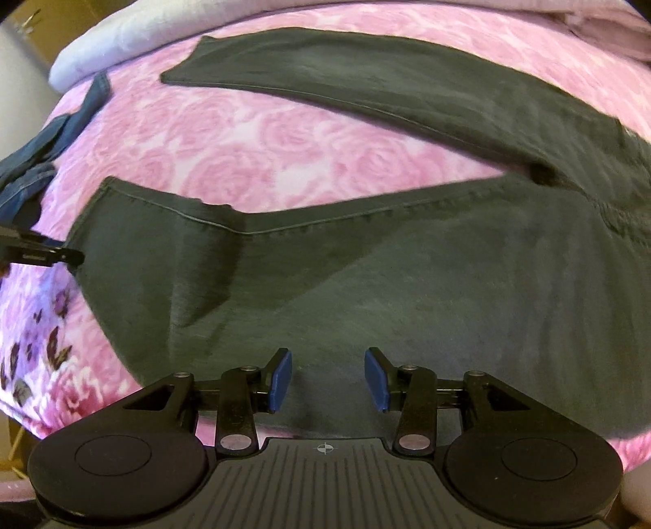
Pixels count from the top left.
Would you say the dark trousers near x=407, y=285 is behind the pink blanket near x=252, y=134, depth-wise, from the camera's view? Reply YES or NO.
NO.
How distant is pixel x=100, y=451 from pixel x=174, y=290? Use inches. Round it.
It comes to 9 in.
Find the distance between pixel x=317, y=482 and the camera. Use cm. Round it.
Approximately 5 cm.
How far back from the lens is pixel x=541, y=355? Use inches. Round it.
Depth: 7 in.
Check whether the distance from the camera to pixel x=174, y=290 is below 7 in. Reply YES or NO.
NO.
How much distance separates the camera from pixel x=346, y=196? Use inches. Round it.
It's roughly 11 in from the lens.
